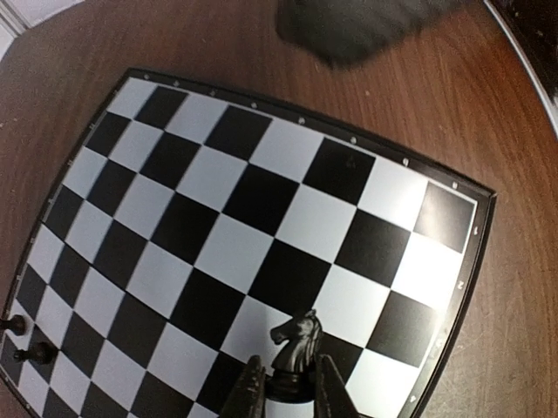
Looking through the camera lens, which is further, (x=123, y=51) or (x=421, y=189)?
(x=123, y=51)

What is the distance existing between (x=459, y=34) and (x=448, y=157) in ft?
0.465

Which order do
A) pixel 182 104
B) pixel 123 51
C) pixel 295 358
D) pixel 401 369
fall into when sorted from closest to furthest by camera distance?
pixel 295 358
pixel 401 369
pixel 182 104
pixel 123 51

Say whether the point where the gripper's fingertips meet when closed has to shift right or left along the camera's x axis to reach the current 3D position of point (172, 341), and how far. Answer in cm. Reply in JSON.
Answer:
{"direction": "left", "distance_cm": 6.1}

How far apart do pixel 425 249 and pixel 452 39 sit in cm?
19.9

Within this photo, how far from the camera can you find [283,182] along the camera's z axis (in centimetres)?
15.3

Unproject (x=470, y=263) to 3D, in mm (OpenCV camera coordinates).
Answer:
(98, 25, 135)

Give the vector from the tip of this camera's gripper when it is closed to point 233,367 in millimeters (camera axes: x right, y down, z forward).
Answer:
(-28, 21, 37)

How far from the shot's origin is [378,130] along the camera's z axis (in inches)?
6.97

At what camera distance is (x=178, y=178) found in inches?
6.28

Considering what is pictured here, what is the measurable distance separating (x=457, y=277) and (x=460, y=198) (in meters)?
0.044

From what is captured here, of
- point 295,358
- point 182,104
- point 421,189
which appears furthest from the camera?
point 182,104

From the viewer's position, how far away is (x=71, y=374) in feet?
0.432

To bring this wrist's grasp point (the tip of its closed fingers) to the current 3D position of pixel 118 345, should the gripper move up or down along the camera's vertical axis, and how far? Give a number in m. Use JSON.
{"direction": "down", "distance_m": 0.019}

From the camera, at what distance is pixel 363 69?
19.2cm

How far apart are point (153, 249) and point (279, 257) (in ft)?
0.228

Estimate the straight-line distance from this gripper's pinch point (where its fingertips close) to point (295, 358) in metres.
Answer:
0.011

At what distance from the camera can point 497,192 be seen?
0.523 ft

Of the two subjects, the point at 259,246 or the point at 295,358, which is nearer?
the point at 295,358

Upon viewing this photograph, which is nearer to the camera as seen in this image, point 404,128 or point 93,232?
point 93,232

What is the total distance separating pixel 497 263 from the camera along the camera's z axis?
0.483ft

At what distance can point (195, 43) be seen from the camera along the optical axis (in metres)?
0.214

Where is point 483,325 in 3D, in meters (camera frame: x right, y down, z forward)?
(0.116, 0.064, 0.138)

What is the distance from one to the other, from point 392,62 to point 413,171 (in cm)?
10.3

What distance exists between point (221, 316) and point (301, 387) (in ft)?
0.222

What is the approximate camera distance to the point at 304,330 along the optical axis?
0.298ft

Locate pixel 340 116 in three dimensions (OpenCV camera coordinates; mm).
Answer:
(35, -66, 182)
